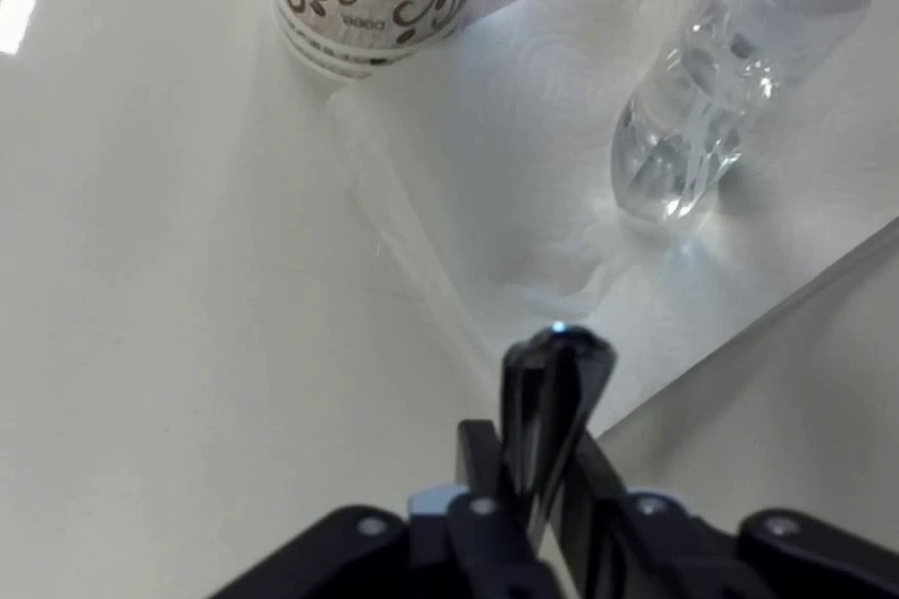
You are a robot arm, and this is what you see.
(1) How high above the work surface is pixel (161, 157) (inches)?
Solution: about 0.0 inches
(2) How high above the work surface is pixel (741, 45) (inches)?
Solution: about 3.0 inches
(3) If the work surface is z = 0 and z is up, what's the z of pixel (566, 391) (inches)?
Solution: about 6.9 inches
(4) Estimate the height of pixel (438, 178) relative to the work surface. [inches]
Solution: about 0.8 inches
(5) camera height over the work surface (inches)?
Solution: about 11.9 inches
